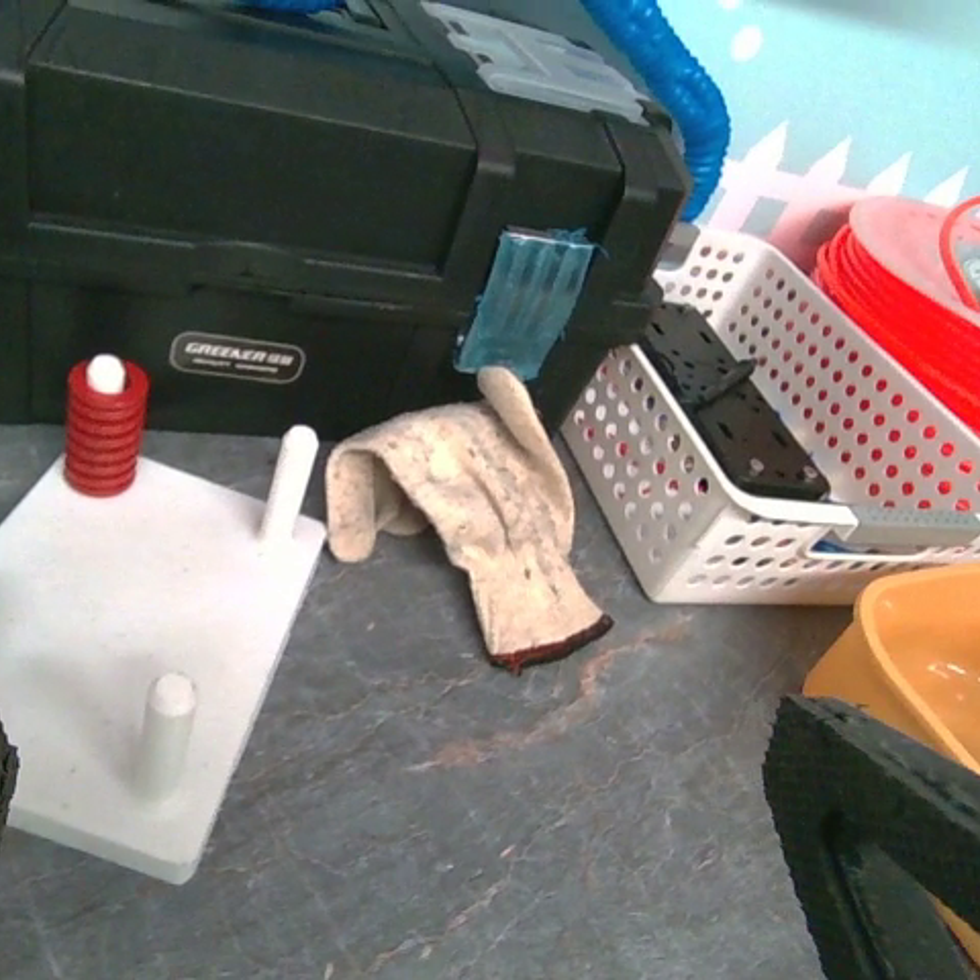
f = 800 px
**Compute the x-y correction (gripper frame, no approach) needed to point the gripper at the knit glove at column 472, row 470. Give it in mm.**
right by 33 mm, down by 75 mm

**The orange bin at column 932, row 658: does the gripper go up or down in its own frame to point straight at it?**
down

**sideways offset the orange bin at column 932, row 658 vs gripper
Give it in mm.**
right by 284 mm

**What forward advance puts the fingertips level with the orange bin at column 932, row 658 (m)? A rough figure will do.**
about 0.27 m

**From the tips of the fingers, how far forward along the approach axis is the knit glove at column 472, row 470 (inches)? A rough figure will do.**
about 10 in

